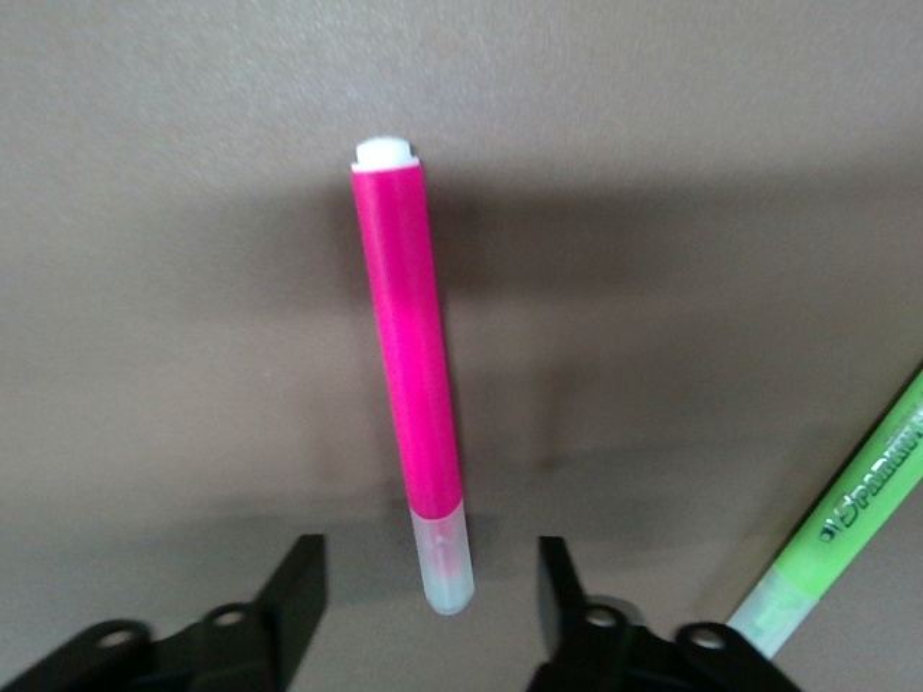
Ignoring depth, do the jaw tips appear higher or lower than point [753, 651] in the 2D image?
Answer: higher
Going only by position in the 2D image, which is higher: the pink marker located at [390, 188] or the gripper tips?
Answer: the pink marker located at [390, 188]
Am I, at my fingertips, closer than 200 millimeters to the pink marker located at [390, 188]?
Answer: yep
